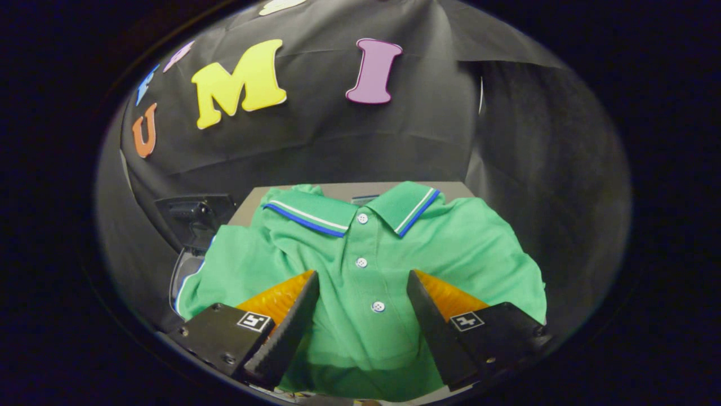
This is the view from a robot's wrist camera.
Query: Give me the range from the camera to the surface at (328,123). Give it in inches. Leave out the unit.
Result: 19.1
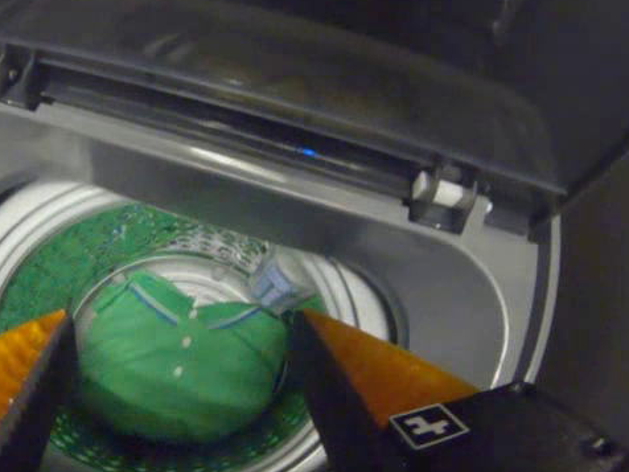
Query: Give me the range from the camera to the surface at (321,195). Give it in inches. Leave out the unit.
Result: 6.7
